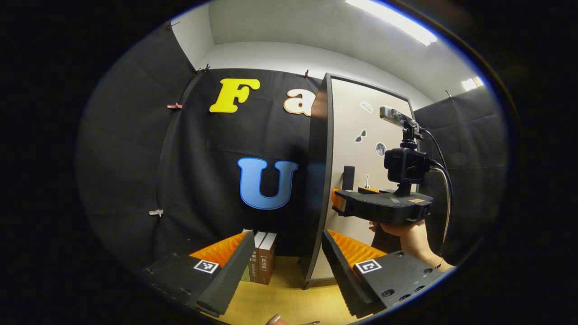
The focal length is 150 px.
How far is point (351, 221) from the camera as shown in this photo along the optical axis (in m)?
0.360

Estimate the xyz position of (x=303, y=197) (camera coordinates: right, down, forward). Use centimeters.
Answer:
(8.5, 20.3, 76.1)

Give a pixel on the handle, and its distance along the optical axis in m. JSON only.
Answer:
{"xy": [348, 177], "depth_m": 0.333}

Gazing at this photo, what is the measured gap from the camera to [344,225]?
360 mm

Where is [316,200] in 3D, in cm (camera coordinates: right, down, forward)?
(9.2, 12.8, 44.4)

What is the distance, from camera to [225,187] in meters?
0.726

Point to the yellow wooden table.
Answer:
(280, 302)

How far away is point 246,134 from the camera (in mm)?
769

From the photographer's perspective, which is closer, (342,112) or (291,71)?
(342,112)

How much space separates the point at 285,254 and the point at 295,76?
1.411m

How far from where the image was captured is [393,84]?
3.638 feet

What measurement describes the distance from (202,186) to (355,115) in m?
0.807

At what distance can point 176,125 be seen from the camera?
0.658 meters

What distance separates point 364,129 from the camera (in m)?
0.380

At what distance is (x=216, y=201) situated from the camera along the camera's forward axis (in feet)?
2.324

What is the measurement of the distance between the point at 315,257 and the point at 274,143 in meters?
0.662

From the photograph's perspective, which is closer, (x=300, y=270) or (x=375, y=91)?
(x=375, y=91)

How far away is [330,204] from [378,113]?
36.8 centimetres
